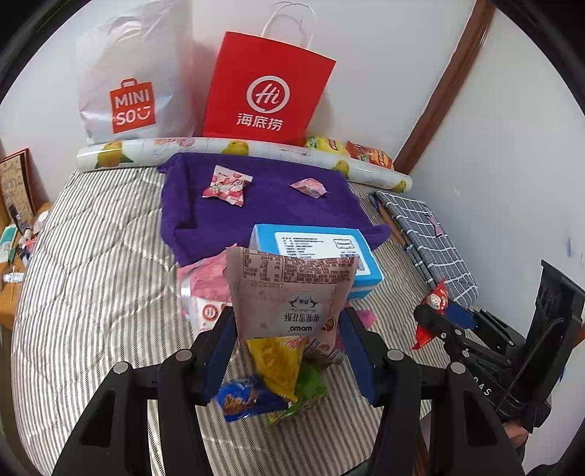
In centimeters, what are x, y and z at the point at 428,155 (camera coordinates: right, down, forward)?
(51.0, -36.3, 64.6)

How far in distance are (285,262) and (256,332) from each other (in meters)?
0.041

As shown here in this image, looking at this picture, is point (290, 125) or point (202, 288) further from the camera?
point (290, 125)

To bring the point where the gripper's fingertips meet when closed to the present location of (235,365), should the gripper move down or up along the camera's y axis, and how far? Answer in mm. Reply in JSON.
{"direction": "down", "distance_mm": 78}

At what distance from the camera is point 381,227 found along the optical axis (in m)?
0.374

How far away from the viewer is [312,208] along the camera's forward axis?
410 mm

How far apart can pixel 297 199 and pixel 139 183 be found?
0.965ft

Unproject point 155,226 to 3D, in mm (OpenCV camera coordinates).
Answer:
(-189, -39, 277)

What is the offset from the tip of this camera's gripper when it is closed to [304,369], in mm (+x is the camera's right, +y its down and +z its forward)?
(14, 68, 52)

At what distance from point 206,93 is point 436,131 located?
0.749m

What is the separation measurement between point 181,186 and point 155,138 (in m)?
0.142

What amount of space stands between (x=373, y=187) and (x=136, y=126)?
0.604 metres

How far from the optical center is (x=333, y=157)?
1.571 feet

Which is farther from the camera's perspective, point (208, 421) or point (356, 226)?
point (356, 226)

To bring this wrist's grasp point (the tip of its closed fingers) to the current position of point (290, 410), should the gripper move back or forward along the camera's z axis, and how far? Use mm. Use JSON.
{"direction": "forward", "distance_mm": 19}

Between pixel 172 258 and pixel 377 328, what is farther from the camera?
pixel 377 328

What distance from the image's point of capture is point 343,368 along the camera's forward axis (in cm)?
23.8

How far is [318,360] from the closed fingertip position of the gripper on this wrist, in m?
0.109

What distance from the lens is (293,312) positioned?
0.364 feet

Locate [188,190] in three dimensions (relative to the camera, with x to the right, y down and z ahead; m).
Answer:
(-0.153, -0.097, 0.309)

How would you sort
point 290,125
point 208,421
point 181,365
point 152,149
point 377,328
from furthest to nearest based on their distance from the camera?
point 290,125
point 152,149
point 377,328
point 208,421
point 181,365

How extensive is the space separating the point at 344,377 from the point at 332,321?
16.3 centimetres

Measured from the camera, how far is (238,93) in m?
0.341

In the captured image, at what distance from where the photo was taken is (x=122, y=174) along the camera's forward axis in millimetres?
316

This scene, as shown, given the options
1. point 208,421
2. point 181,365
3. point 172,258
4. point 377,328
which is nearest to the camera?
point 181,365

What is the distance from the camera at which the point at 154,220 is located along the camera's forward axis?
0.282 m

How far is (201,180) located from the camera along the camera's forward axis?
355 mm
